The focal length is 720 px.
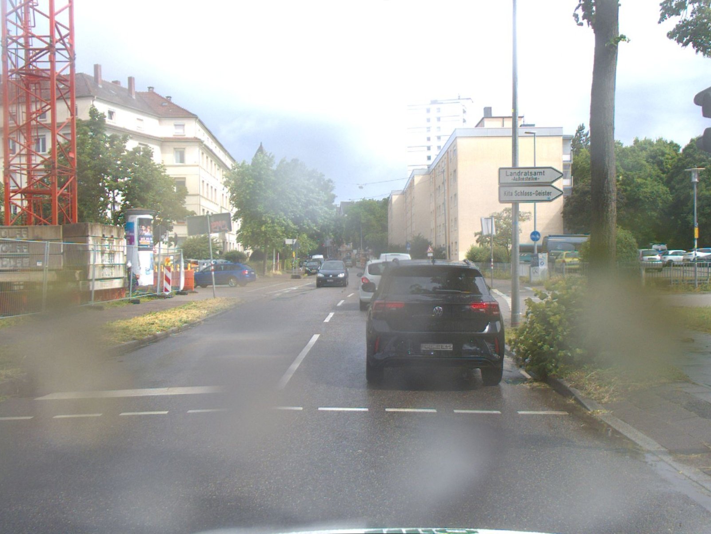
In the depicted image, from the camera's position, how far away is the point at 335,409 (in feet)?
24.9

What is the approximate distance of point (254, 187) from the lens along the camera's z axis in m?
64.0

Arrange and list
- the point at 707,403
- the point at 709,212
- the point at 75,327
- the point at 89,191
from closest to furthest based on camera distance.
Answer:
the point at 707,403
the point at 75,327
the point at 89,191
the point at 709,212

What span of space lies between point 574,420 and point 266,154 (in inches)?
2286

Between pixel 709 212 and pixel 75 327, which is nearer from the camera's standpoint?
pixel 75 327

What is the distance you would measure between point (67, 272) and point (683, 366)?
2329cm

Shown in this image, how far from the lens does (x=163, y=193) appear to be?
4967 cm

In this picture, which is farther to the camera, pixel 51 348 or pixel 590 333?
pixel 51 348

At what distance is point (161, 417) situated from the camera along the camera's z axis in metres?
7.39

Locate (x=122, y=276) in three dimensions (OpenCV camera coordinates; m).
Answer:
(-9.90, 0.37, 30.92)

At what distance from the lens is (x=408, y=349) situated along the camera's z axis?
8.70 m

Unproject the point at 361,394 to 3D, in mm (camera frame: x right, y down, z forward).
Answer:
(76, 1461, 8635)

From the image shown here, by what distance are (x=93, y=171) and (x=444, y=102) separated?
91.1 ft

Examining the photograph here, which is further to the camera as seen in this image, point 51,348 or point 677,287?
point 677,287

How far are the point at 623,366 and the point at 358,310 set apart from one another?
336 cm

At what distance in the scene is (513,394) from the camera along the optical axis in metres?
8.49

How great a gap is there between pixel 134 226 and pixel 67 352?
27.6 m

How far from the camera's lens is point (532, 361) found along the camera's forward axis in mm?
9875

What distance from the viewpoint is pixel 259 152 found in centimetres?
6697

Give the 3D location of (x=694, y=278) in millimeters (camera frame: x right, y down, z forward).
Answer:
(17089, 544, 35551)

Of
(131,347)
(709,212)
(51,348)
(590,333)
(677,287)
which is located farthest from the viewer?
(709,212)

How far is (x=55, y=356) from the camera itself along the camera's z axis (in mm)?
11381

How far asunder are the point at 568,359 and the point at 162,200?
143ft
